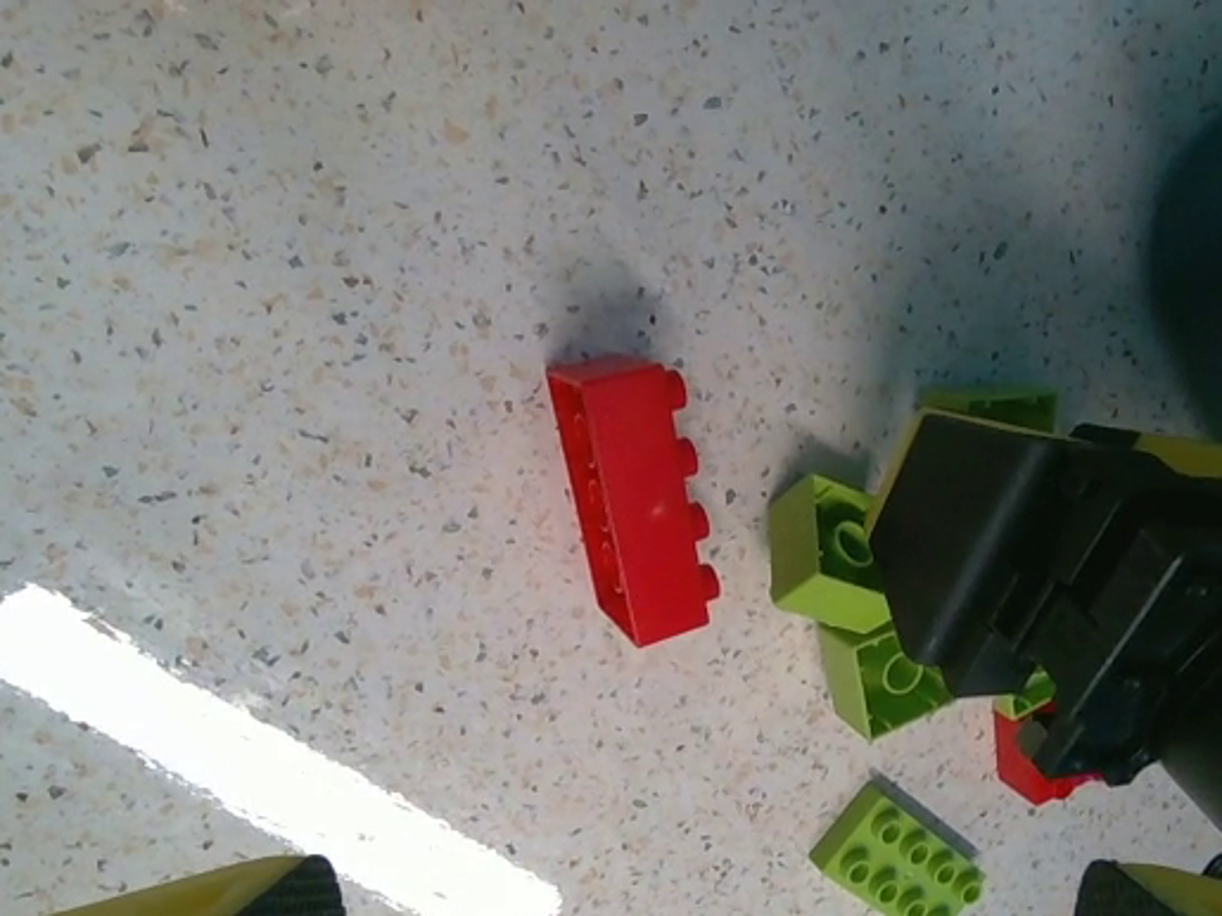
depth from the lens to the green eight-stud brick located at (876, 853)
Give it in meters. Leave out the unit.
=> 0.296
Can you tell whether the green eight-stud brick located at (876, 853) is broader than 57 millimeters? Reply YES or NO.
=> NO.
